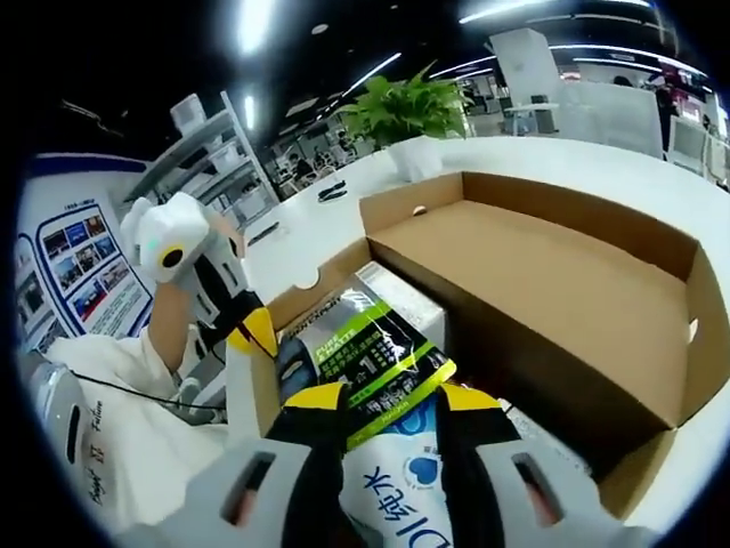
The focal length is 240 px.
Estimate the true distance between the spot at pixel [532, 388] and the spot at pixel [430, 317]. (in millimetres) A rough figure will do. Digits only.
86
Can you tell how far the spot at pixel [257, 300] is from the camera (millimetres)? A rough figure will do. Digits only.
203
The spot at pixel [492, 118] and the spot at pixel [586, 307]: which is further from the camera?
spot at pixel [492, 118]
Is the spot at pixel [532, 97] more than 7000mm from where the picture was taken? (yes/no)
no
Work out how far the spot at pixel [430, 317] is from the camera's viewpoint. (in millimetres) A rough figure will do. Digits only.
165
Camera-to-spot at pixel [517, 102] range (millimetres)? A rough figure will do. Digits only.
3239
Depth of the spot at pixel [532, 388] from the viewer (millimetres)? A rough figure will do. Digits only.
116
